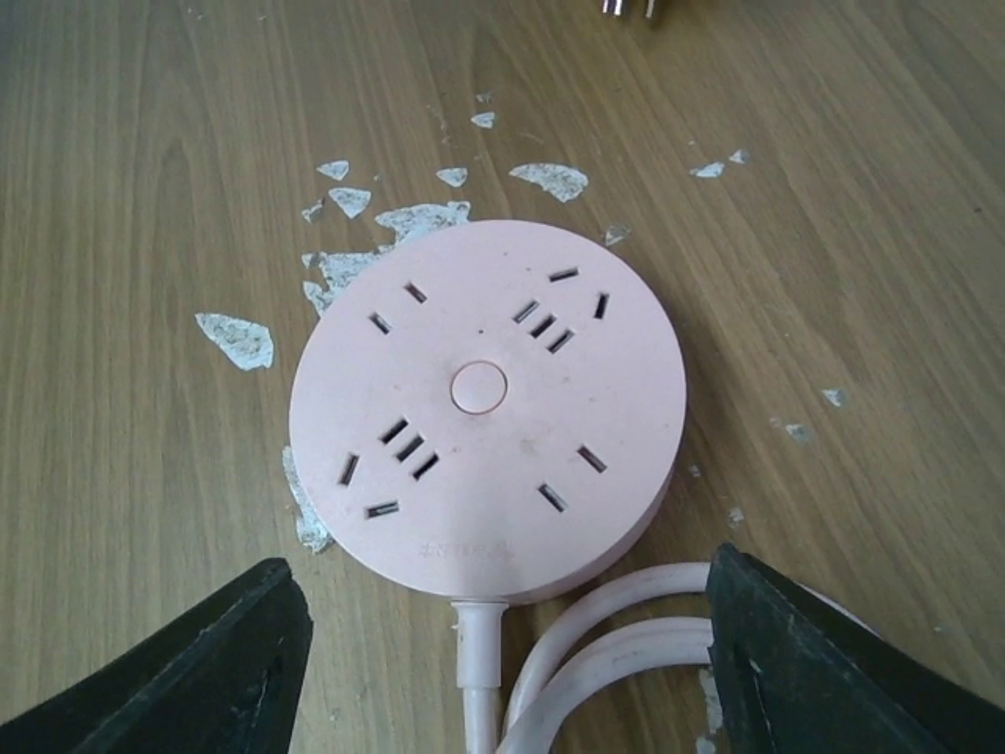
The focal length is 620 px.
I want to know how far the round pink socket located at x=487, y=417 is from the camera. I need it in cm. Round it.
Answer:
15
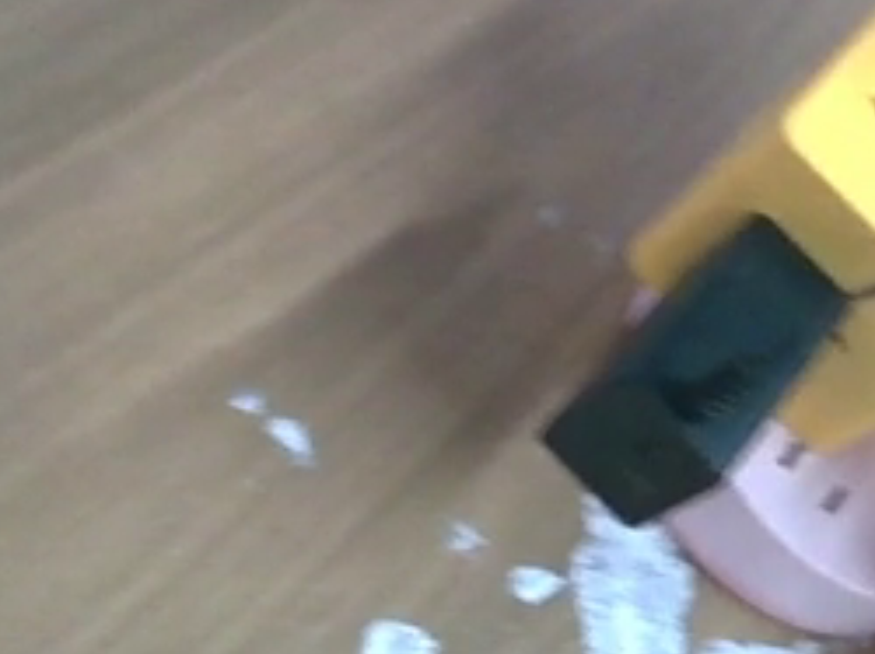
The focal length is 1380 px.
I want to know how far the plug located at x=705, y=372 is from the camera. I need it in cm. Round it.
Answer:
23
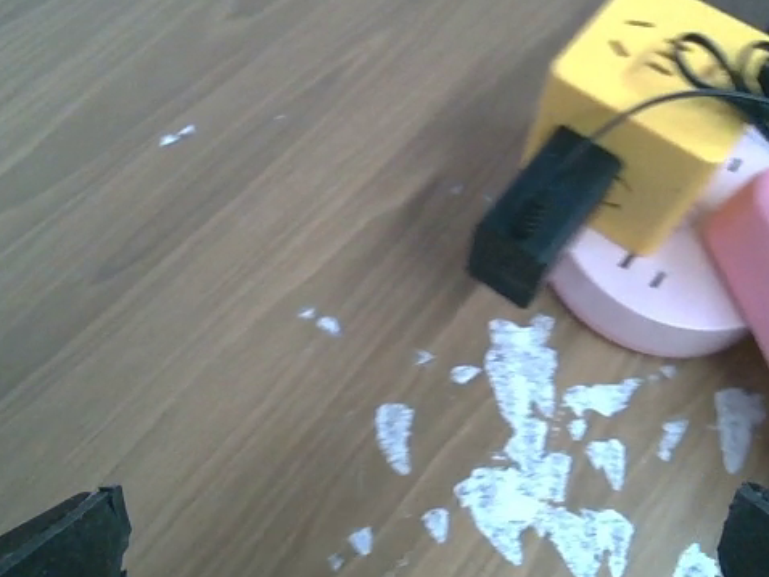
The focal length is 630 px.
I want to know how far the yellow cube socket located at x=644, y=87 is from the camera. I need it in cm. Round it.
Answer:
19
